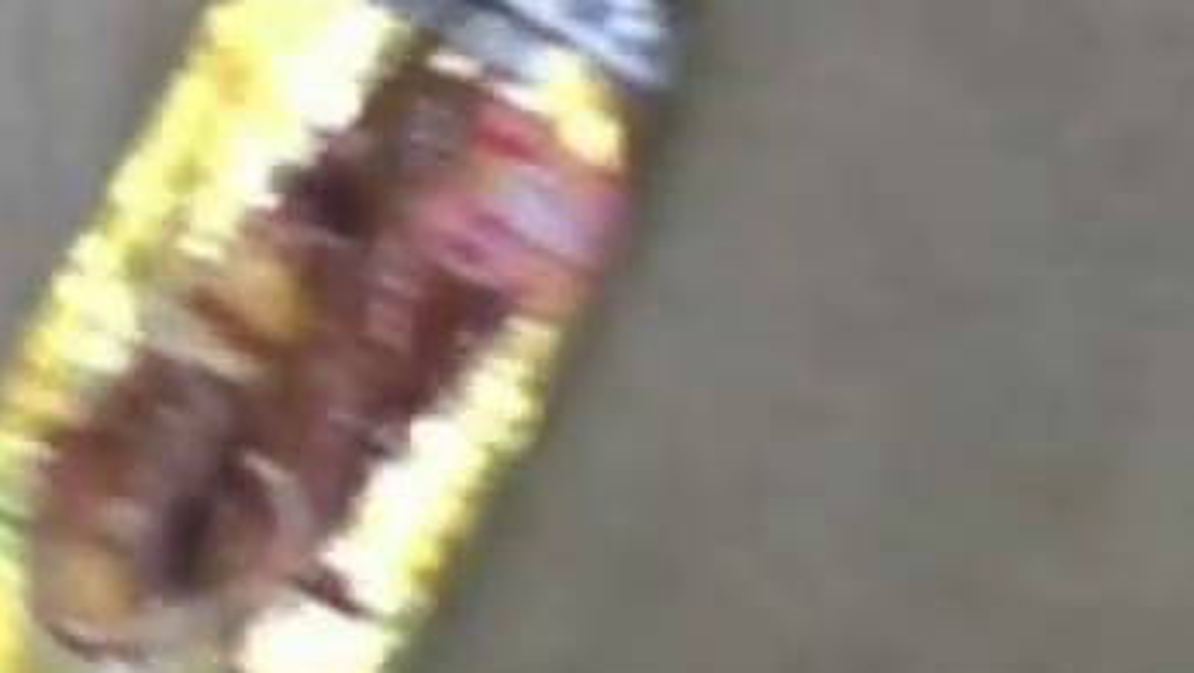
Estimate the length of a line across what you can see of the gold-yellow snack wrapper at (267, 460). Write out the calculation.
True size ~ 7.6 cm
Edge pixels: (28, 322), (446, 565)
Size in pixels = sqrt((446 - 28)**2 + (565 - 322)**2) = 484 px
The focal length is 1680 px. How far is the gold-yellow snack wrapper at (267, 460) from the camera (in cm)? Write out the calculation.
Distance = focal length * true size / size in pixels = 1680 * 7.6 / 484 = 26.4 cm
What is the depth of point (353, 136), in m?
0.260
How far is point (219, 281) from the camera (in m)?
0.263
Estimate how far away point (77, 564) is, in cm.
26.1
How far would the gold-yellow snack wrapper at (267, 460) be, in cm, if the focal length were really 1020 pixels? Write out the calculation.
Distance = focal length * true size / size in pixels = 1020 * 7.6 / 484 = 16.0 cm
